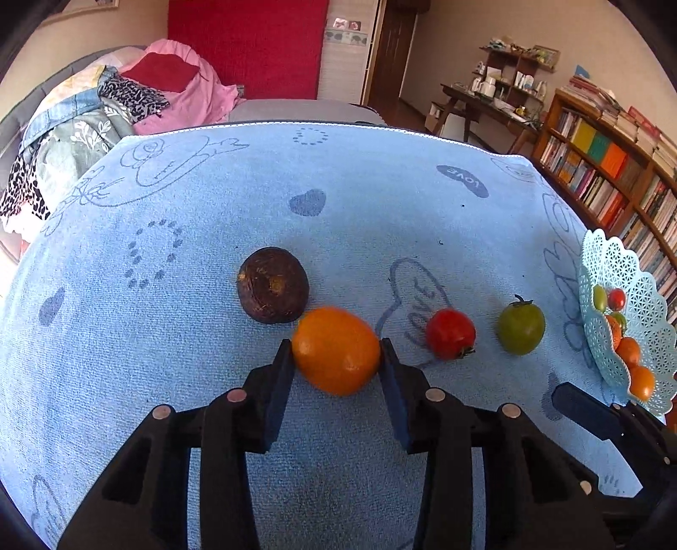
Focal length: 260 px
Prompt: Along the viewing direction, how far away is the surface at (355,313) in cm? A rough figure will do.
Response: Roughly 15 cm from the viewpoint.

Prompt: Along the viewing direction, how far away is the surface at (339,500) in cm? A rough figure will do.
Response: Roughly 9 cm from the viewpoint.

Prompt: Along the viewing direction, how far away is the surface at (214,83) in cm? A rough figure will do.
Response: Roughly 126 cm from the viewpoint.

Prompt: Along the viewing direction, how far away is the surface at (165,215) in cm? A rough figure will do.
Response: Roughly 18 cm from the viewpoint.

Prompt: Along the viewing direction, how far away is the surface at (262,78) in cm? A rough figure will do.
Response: Roughly 206 cm from the viewpoint.

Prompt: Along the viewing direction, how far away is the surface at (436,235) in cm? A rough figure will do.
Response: Roughly 21 cm from the viewpoint.

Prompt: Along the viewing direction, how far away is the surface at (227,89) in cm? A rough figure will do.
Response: Its depth is about 140 cm.

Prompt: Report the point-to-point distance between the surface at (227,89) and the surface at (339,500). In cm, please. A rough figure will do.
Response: Roughly 213 cm.

